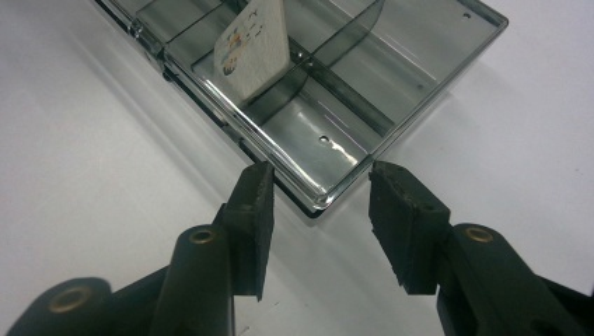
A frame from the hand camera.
**Question:** Determine whether the point at (231,86) is positioned at a distance of less than 23 cm from the camera.
**Answer:** Yes

**Question:** From the camera's point of view, is the point at (224,188) more than 30 cm away?
**Answer:** No

**Question:** How far does the point at (378,279) lie from the point of view of this shot? Reply in plain English.
**Answer:** I'd estimate 14.7 cm.

**Question:** Which is at less depth: the point at (311,23) or the point at (493,31)? Reply in plain English.
**Answer:** Looks like the point at (493,31).

